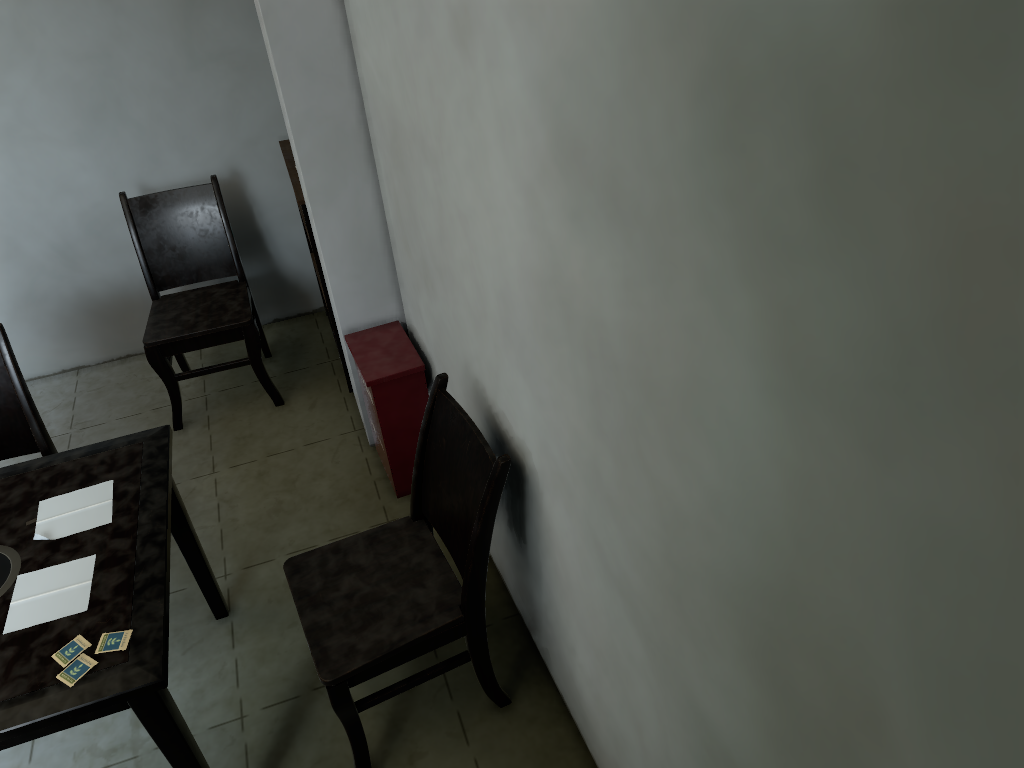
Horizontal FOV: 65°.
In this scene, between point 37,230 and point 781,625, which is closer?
point 781,625

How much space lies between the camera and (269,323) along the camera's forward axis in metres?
4.284

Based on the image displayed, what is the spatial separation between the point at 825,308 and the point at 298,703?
7.179ft

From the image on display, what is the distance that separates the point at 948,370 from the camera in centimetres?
61.5

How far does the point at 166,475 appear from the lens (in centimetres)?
216.5

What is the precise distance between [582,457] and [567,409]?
0.096 metres

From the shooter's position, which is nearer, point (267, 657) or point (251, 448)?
point (267, 657)

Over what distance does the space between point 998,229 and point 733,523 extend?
0.560 meters

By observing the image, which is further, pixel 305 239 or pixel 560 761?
pixel 305 239

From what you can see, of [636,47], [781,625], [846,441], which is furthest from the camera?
[781,625]

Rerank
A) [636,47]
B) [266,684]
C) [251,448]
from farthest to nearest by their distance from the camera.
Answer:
[251,448] → [266,684] → [636,47]

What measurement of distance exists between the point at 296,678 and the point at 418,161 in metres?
1.605

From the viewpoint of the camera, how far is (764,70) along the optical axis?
2.345ft

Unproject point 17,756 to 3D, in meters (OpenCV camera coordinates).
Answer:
(-1.455, 1.096, 2.361)

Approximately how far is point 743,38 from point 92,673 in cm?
169.1

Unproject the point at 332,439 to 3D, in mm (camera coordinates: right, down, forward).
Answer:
(-769, 238, 3438)

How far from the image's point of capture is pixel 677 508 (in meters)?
1.173

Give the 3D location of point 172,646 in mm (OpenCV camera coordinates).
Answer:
(-1114, 861, 2632)

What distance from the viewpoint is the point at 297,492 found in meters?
3.185

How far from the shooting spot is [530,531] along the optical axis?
212.3 centimetres

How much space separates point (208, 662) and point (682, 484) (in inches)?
79.68

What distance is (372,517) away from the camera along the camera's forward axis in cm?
303.4

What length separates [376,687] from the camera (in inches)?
96.12
